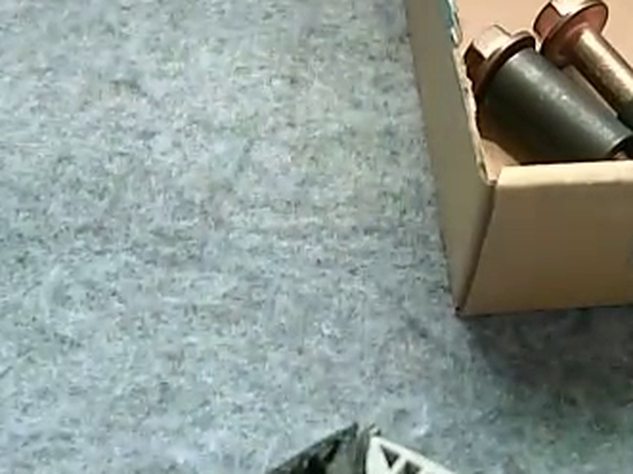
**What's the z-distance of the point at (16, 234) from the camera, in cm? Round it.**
21 centimeters

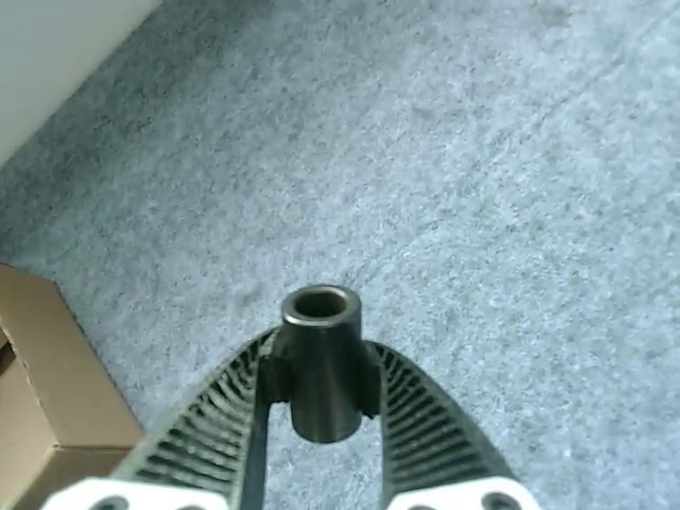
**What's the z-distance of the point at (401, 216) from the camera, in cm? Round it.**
23 centimeters

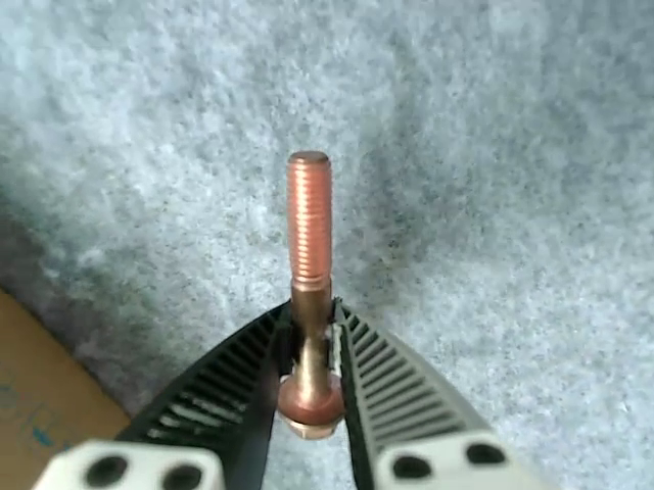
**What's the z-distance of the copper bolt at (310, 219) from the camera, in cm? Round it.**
10 centimeters

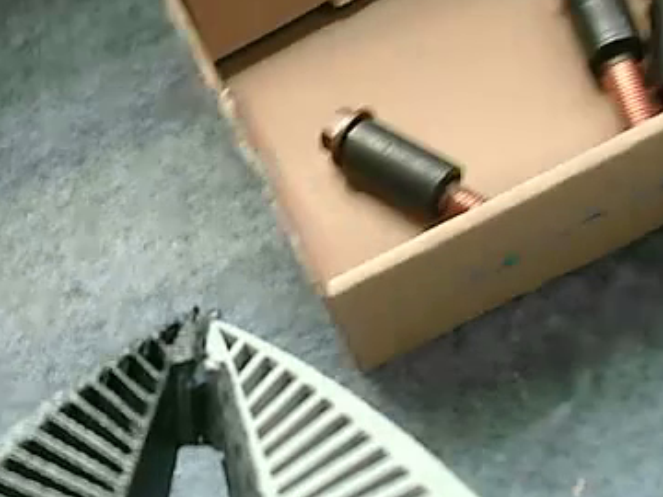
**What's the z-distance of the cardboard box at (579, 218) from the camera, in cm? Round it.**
22 centimeters

